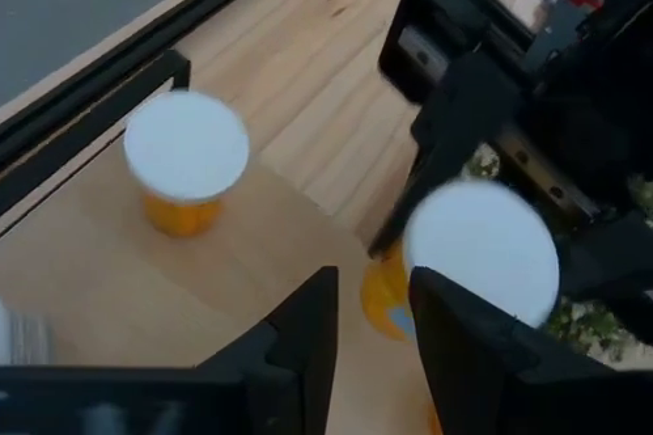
true width of the white cap at <186, 138> - 45mm
